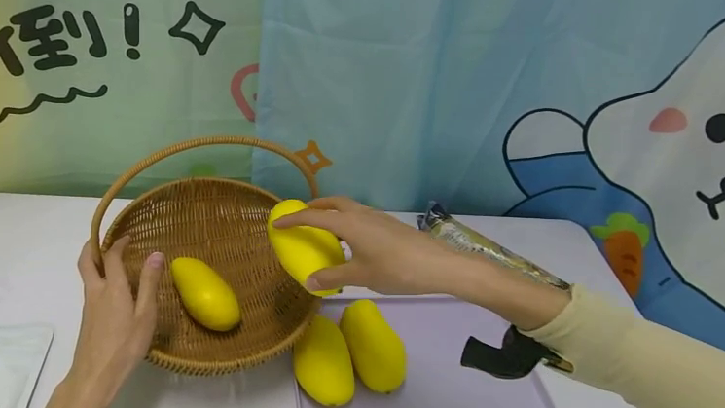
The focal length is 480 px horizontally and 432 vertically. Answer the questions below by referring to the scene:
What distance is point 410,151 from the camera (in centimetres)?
74.2

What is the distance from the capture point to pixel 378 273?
0.393m

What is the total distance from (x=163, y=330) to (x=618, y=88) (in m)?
0.675

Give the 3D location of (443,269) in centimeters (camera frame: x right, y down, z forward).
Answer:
(5.4, 5.0, 37.2)

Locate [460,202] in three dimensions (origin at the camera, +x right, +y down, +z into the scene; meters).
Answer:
(0.161, -0.006, 0.894)

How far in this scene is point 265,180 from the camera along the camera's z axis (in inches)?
30.89

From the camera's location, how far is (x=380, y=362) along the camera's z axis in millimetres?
600

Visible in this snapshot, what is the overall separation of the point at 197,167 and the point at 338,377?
41.5 centimetres

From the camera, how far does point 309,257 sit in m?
0.472

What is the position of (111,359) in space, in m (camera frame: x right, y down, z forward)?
(-0.223, 0.158, 0.410)

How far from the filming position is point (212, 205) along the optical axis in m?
0.665

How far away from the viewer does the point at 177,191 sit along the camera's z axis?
619 mm

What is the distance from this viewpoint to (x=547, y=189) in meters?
0.859

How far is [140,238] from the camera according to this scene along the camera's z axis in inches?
23.04

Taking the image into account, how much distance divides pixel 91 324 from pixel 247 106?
38.7 cm
